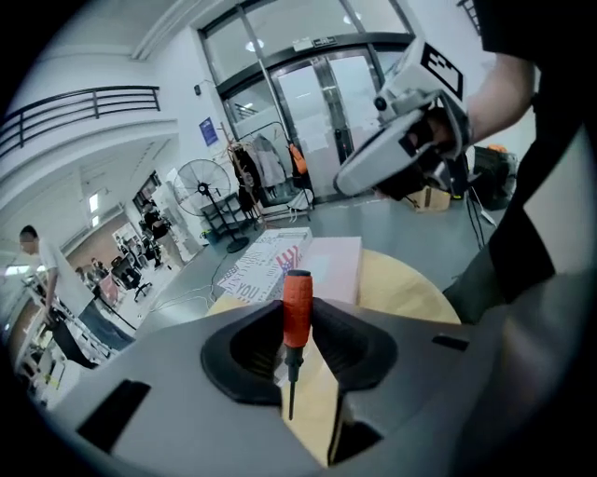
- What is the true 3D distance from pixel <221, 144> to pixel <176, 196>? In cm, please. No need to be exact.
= 143
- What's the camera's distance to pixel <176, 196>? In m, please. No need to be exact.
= 2.31
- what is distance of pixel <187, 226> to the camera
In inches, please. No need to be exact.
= 102
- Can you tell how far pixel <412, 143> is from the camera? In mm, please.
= 81
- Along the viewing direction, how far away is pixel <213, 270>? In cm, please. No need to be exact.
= 185
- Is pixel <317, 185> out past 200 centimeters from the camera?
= Yes.
